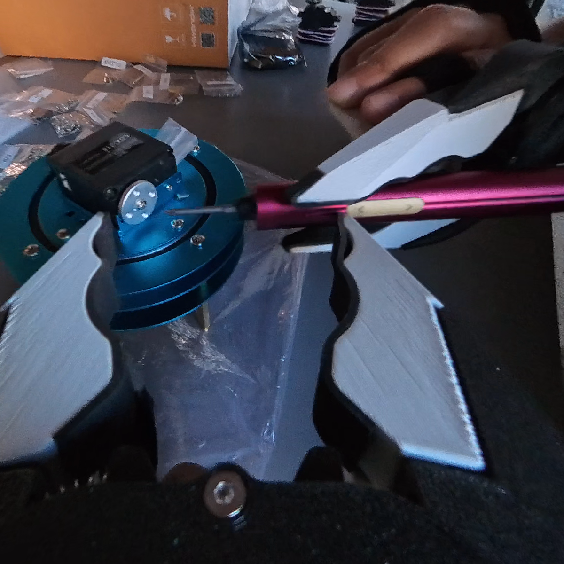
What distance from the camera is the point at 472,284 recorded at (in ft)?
0.873

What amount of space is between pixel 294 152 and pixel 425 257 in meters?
0.144

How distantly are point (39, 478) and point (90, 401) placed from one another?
0.044ft

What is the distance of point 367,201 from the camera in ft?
0.515

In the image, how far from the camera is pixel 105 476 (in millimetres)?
71

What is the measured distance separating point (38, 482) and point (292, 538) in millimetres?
38

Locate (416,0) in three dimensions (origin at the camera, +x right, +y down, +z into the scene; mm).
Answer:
(76, -165, 218)

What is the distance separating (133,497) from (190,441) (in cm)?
14.3

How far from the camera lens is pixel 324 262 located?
262mm

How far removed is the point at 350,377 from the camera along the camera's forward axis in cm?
7.7

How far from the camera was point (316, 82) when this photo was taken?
1.377 feet

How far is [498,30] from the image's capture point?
19.0 cm

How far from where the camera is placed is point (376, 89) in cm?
17.2

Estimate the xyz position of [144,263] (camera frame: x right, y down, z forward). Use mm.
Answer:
(-59, -9, 153)

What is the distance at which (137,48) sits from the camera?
39.6cm

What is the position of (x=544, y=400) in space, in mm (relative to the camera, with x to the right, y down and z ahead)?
(133, 59, 224)
